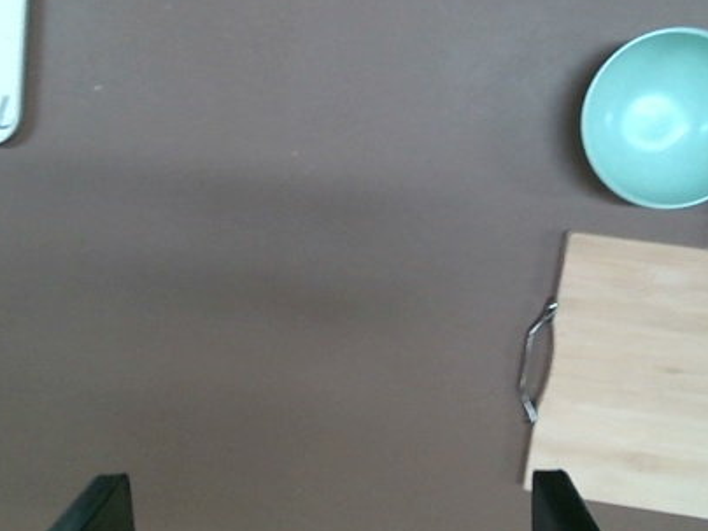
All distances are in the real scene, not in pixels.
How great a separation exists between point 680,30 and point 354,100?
258 millimetres

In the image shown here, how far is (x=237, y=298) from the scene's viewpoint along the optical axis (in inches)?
24.39

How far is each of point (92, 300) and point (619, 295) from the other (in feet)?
1.550

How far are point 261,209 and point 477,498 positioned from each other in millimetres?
330

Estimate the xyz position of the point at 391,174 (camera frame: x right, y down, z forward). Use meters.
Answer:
(0.033, -0.078, 0.579)

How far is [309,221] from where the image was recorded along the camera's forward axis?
597 mm

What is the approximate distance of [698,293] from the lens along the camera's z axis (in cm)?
55.6

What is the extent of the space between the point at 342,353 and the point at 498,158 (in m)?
0.221

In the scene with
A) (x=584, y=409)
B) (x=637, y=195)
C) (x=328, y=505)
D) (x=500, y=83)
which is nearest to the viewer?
(x=637, y=195)

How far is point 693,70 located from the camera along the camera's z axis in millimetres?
511

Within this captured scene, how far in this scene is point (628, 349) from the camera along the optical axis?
0.573m

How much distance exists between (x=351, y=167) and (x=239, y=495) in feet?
1.087

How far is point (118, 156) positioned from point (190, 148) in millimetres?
67

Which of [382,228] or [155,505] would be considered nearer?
[382,228]

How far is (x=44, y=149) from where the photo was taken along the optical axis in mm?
614

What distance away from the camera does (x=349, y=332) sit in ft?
2.010

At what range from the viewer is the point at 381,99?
1.858ft

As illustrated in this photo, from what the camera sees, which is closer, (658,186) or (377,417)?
(658,186)

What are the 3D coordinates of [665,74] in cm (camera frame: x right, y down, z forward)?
(24.7, -15.2, 52.1)

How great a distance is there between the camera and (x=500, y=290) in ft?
1.927

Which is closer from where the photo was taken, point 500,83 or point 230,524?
point 500,83

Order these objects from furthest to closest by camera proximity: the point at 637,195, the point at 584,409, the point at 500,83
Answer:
1. the point at 584,409
2. the point at 500,83
3. the point at 637,195

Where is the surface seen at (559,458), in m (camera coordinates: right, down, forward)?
(0.183, 0.171, 0.601)
